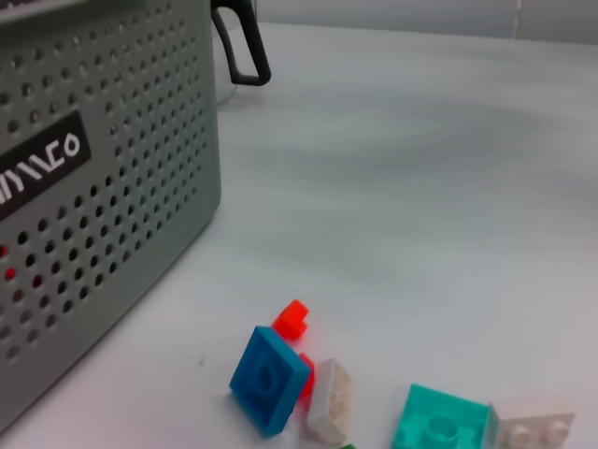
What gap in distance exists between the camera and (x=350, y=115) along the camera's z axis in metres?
0.539

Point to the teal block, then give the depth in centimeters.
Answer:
[439, 421], 22.7 centimeters

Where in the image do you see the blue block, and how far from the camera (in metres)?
[269, 379], 0.238 metres

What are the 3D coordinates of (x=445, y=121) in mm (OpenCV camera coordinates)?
(138, -98, 520)

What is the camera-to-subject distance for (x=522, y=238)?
35.5cm

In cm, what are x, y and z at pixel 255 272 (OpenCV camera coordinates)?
(-2.2, 2.6, 33.1)

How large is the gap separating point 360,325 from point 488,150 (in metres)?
0.242

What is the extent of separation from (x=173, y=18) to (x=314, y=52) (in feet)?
1.539

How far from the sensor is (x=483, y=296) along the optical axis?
30.8cm

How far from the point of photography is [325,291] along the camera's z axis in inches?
12.40

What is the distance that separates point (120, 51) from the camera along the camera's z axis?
250 mm

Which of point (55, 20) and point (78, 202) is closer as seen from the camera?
point (55, 20)

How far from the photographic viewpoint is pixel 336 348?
27.7cm

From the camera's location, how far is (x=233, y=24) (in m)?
0.854

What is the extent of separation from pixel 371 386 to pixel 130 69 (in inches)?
7.12

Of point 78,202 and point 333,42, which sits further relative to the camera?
point 333,42

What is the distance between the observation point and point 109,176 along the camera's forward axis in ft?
0.845

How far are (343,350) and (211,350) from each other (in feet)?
0.211

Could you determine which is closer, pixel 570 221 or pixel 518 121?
pixel 570 221
